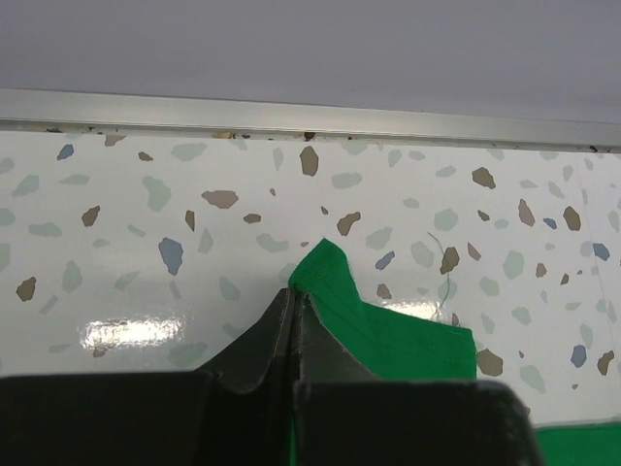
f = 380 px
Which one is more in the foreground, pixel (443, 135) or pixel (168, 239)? Pixel (168, 239)
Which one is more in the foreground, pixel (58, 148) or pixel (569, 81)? Pixel (58, 148)
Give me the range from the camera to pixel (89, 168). 21.6 centimeters
